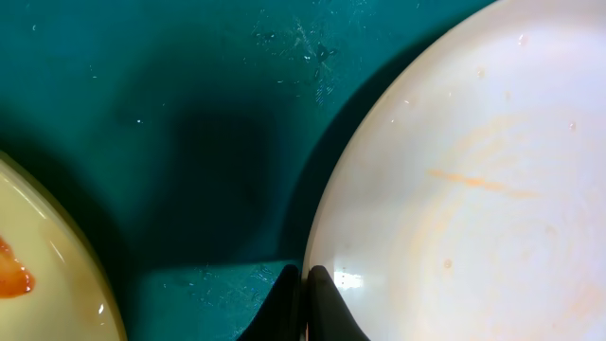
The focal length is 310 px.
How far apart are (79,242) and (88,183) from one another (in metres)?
0.02

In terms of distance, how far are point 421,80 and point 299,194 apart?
0.173ft

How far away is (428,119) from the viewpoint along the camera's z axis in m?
0.10

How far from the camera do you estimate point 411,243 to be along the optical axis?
0.348ft

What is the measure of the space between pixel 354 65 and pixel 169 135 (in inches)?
2.37

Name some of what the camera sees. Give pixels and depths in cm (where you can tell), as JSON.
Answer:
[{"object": "white plate", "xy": [454, 189]}, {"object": "yellow-green plate", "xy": [39, 265], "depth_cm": 8.9}]

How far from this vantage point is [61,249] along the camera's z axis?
0.289 ft

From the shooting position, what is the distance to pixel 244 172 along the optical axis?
98mm

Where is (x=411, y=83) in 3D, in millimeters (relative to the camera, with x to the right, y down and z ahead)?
(33, -27, 95)

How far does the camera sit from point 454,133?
0.328 feet

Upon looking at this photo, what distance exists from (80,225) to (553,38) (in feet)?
0.53

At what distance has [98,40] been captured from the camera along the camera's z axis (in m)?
0.08

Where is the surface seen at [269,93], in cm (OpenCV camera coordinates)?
(-1.1, -2.4, 9.4)

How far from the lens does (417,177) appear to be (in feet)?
0.33

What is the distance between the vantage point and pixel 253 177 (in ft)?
0.32
